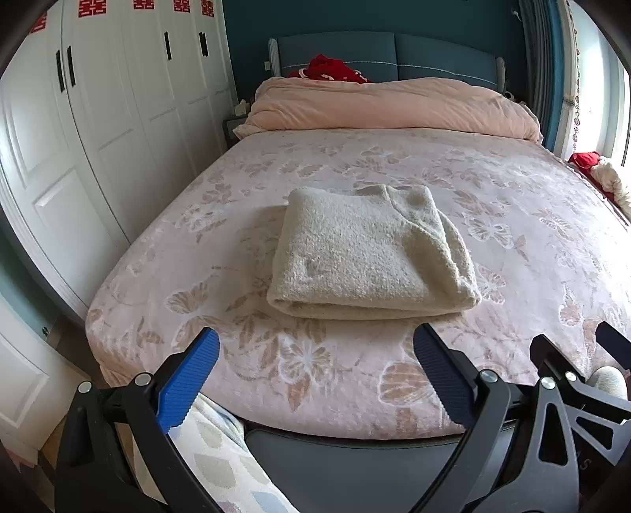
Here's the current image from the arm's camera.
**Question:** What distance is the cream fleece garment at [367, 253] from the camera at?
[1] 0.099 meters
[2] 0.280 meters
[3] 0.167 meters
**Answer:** [2]

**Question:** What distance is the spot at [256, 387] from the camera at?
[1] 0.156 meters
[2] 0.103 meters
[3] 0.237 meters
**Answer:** [3]

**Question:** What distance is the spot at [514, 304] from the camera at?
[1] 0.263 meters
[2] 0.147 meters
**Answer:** [1]

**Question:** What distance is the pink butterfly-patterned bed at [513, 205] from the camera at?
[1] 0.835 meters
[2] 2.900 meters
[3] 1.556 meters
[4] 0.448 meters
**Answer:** [4]

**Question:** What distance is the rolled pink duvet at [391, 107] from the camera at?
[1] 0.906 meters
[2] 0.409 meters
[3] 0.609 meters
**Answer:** [1]

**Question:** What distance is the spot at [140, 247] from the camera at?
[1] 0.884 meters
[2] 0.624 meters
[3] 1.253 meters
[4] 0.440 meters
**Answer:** [4]

